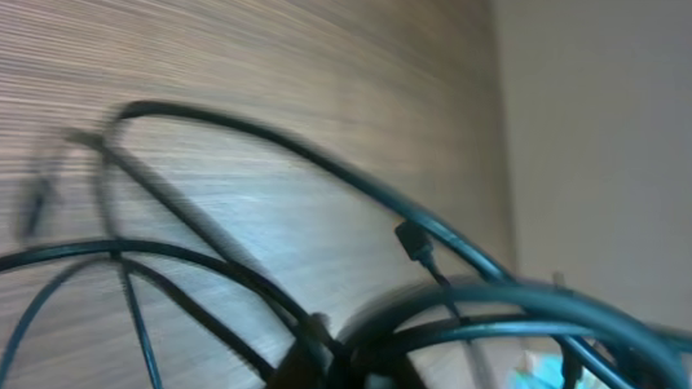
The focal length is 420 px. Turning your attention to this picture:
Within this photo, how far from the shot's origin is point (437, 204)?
0.59 meters

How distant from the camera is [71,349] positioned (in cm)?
22.1

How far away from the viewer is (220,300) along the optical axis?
0.969 feet

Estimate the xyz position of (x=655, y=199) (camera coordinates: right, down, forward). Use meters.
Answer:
(0.550, 0.009, 0.732)

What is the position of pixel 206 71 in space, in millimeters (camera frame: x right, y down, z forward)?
(-100, -88, 299)

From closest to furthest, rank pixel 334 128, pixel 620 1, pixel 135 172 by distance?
1. pixel 135 172
2. pixel 334 128
3. pixel 620 1

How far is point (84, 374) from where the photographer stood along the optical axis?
22.5 centimetres

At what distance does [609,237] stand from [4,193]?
0.88 m

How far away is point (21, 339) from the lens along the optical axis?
20.4cm

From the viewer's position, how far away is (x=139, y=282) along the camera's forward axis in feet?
0.82

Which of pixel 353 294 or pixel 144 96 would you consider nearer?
pixel 144 96

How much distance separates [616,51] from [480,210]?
0.39m

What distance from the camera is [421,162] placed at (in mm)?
556

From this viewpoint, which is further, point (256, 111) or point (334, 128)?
point (334, 128)

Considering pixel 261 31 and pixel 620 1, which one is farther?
pixel 620 1

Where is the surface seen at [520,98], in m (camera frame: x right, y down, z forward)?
(0.360, -0.198, 0.853)

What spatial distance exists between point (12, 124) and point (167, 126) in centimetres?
8.3

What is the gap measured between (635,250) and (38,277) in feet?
2.87

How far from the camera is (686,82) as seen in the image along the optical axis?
0.70m

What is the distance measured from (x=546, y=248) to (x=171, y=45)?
0.80m

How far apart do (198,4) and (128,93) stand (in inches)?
3.58

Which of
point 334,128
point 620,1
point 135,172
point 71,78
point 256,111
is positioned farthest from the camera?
point 620,1

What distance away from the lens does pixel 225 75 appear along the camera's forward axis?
0.31 meters
